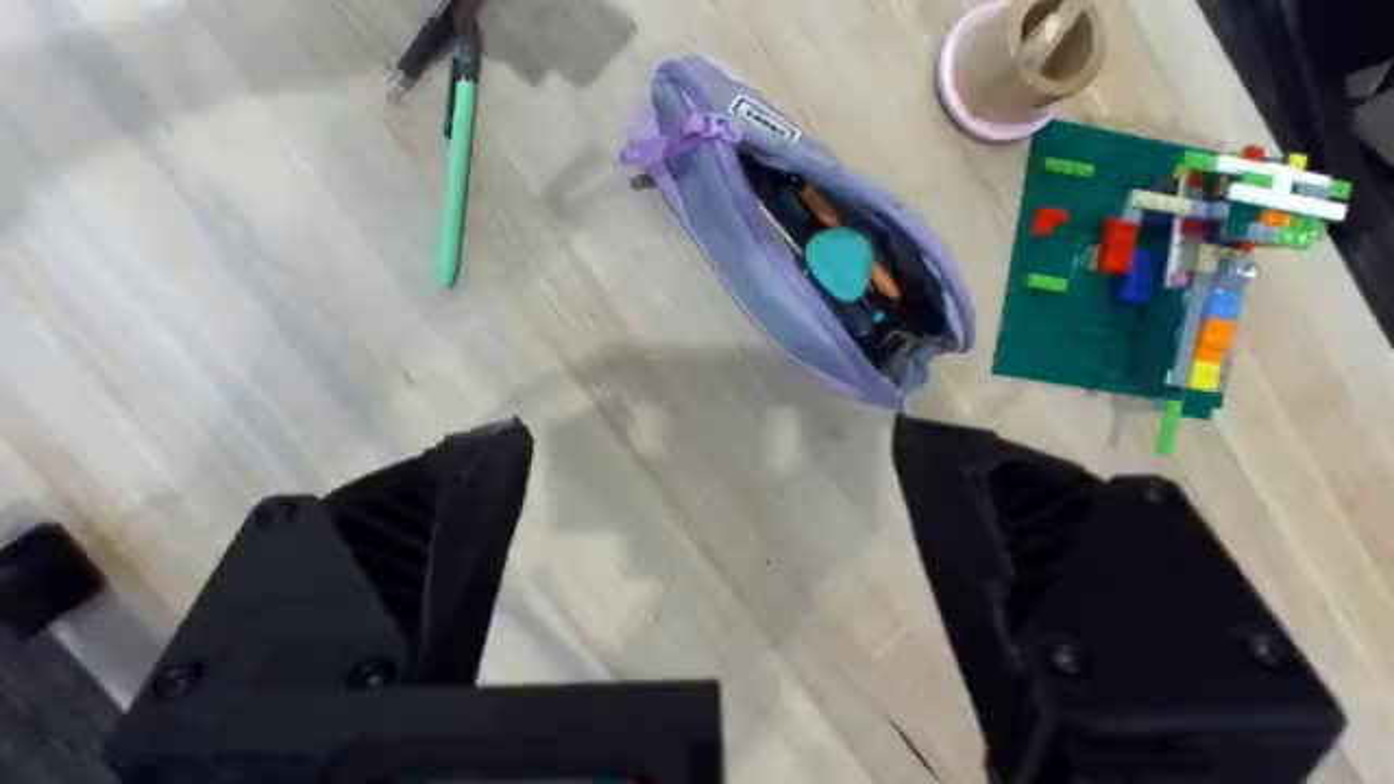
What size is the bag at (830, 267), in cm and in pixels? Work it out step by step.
Physical size ≈ 21.8 cm
Opposite edges: (636, 119), (941, 352)
Size in pixels = √((941 - 636)² + (352 - 119)²) = 384 px
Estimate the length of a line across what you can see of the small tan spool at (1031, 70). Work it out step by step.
Physical size ≈ 8.5 cm
Opposite edges: (939, 70), (1098, 70)
Size in pixels = 1098 - 939 = 159 px
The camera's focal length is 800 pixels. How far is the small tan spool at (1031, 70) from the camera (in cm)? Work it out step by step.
Distance from the camera = focal length · physical size / size in pixels = 800 · 8.5 / 159 = 42.8 cm
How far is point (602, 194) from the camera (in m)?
0.461
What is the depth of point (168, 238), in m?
0.433
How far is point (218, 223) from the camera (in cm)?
43.6
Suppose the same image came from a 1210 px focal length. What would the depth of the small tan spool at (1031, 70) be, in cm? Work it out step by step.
Distance from the camera = focal length · physical size / size in pixels = 1210 · 8.5 / 159 = 64.7 cm
